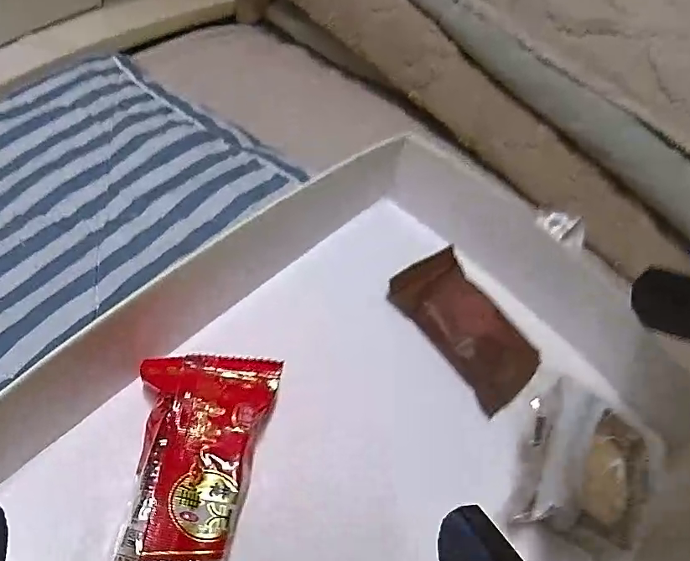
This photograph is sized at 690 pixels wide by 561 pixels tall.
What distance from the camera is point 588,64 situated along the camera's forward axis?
0.360 m

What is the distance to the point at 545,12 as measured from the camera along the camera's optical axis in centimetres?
37.6

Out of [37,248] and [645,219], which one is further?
[645,219]

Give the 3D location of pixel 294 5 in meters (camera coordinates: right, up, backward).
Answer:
(-0.033, 0.263, -0.453)

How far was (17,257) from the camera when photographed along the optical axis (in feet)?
0.744

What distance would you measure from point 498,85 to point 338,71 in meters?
0.147

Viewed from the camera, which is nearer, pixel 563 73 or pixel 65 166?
pixel 65 166

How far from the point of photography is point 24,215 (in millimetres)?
245

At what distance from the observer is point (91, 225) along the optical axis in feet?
0.826

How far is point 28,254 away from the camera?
0.230 m

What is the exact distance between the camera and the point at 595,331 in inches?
10.54

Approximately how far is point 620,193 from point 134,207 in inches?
13.99

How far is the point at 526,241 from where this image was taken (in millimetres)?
277

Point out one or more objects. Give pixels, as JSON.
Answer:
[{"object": "white box", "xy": [137, 309]}, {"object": "red pack", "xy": [195, 485]}]

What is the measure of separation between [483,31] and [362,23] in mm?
104

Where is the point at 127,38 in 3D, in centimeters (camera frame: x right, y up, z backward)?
(-18.1, 22.7, -41.3)

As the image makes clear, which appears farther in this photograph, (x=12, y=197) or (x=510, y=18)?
(x=510, y=18)

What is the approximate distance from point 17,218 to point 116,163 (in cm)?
6.8
